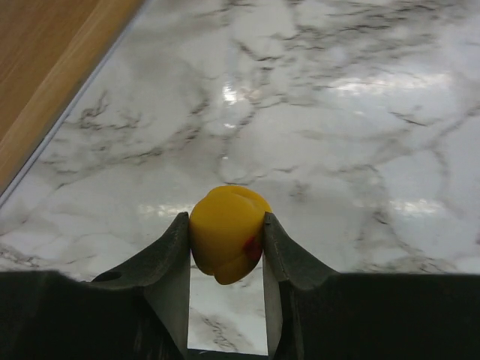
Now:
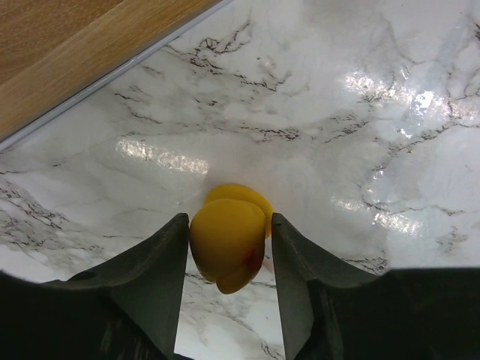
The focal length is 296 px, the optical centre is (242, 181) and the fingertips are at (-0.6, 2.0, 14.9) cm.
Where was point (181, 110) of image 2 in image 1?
[86, 159]
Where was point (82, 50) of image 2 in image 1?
[12, 142]
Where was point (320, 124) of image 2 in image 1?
[172, 138]
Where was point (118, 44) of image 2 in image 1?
[31, 131]
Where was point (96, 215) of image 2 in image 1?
[58, 249]
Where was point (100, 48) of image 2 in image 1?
[22, 137]
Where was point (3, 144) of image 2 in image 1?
out of view
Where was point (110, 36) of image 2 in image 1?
[25, 128]
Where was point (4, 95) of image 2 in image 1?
out of view
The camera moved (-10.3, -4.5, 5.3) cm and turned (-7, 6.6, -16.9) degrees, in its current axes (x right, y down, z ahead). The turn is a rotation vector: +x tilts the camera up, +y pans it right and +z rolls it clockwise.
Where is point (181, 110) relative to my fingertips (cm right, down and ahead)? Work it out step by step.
Same point in image 1: (86, 159)
Lens distortion: small
Corrected for the turn = (86, 159) rotated by (7, -6.6, 16.9) degrees = (55, 65)
Parallax in x = 55 - 181 = -126 px
Pixels from centre = 55 - 242 = -187 px
Depth = (focal length * move right - pixels from centre * move ahead) / parallax = (296 * (-10.3) - (-187) * 5.3) / (-126) = (-3048.8 - (-991.1)) / (-126) = -2057.7 / (-126) = 16.3 cm
Right of the camera = (x - centre x) * depth / focal length = (181 - 242) * 16.3 / 296 = -3.4 cm
Down from the camera = (y - centre y) * depth / focal length = (110 - 181) * 16.3 / 296 = -3.9 cm
From the fingertips = (right, down, depth) - fingertips = (-3.4, -3.9, 16.3) - (-0.6, 2.0, 14.9) = (-2.8, -5.9, 1.4) cm
Is that point where the fingertips would close? no
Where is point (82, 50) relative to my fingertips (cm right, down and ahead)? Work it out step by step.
Same point in image 1: (12, 142)
Lens distortion: small
Corrected for the turn = (12, 142) rotated by (7, -6.6, 16.9) degrees = (-28, 17)
Parallax in x = -28 - 82 = -110 px
Pixels from centre = -28 - 242 = -270 px
Depth = (focal length * move right - pixels from centre * move ahead) / parallax = (296 * (-10.3) - (-270) * 5.3) / (-110) = (-3048.8 - (-1431)) / (-110) = -1617.8 / (-110) = 14.7 cm
Right of the camera: about -8.1 cm
Down from the camera: about -6.6 cm
From the fingertips = (right, down, depth) - fingertips = (-8.1, -6.6, 14.7) - (-0.6, 2.0, 14.9) = (-7.5, -8.6, -0.2) cm
Is that point where the fingertips would close? no
